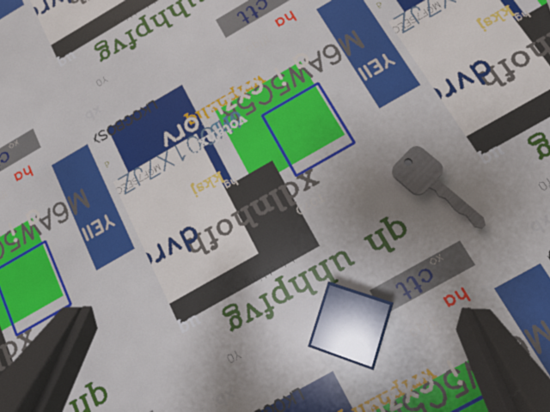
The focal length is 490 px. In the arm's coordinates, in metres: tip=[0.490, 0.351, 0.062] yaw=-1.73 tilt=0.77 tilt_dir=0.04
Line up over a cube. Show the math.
Cube: at (351, 325)
Going straight down, the gripper lands at: (322, 308)
Offset right in the picture ≈ 0.012 m
Offset up in the picture ≈ -0.007 m
Picture right, in the arm's axes = (cos(yaw), sin(yaw)) = (cos(-1.73), sin(-1.73)) = (-0.159, -0.987)
Picture up, in the arm's axes = (-sin(yaw), cos(yaw)) = (0.987, -0.159)
Move = offset right × picture right + offset up × picture up = 0.012 × (-0.159, -0.987) + (-0.007) × (0.987, -0.159) = (-0.009, -0.011) m
New position = tip + move = (0.490, 0.351) + (-0.009, -0.011) = (0.481, 0.340) m
Length of the move = √((-0.009)² + (-0.011)²) = 0.014 m
Lined up before moving (within 0.02 m)? 0.014 < 0.02, so yes
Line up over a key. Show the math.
Key: at (428, 178)
Going straight down, the gripper lands at: (322, 308)
Offset right in the picture ≈ 0.050 m
Offset up in the picture ≈ 0.062 m
Picture right, in the arm's axes = (cos(yaw), sin(yaw)) = (cos(-1.73), sin(-1.73)) = (-0.159, -0.987)
Picture up, in the arm's axes = (-sin(yaw), cos(yaw)) = (0.987, -0.159)
Move = offset right × picture right + offset up × picture up = 0.050 × (-0.159, -0.987) + 0.062 × (0.987, -0.159) = (0.053, -0.059) m
New position = tip + move = (0.490, 0.351) + (0.053, -0.059) = (0.543, 0.292) m
Length of the move = √(0.053² + (-0.059)²) = 0.079 m
Lined up before moving (within 0.02 m)? 0.079 ≥ 0.02, so no
